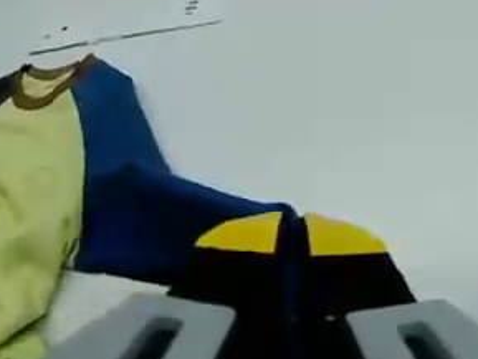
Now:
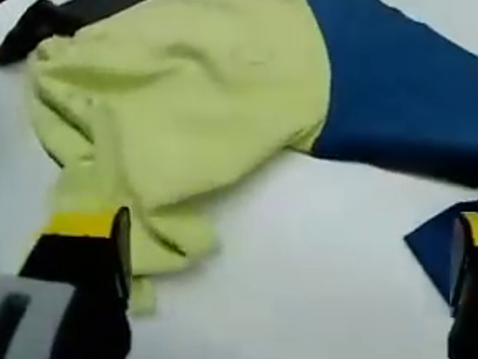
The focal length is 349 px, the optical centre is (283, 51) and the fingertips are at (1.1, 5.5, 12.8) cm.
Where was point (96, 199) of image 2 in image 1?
out of view
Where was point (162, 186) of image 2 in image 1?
[0, 325]
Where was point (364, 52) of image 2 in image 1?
[117, 147]
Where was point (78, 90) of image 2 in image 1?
out of view
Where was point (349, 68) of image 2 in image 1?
[102, 168]
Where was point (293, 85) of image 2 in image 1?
[68, 202]
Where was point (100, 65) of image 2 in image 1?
out of view
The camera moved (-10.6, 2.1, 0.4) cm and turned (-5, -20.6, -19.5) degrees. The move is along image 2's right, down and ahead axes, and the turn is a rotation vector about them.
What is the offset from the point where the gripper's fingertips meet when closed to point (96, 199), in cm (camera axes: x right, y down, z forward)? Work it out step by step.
Match in image 1: out of view, so can't triangulate
Depth ≈ 20.2 cm
Right of the camera ≈ -13.0 cm
Down from the camera ≈ 10.3 cm
From the fingertips = (right, down, depth) − fingertips = (-13.0, 10.3, 20.2) − (1.1, 5.5, 12.8) = (-14.1, 4.8, 7.4) cm
Is that point where the fingertips would close? no
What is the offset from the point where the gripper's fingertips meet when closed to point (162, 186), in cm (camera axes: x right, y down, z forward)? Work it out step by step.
Match in image 1: (0, 325)
Lens distortion: too large to triangulate
Depth ≈ 18.8 cm
Right of the camera ≈ -7.2 cm
Down from the camera ≈ 8.0 cm
From the fingertips = (right, down, depth) − fingertips = (-7.2, 8.0, 18.8) − (1.1, 5.5, 12.8) = (-8.3, 2.5, 6.0) cm
Is that point where the fingertips would close? no
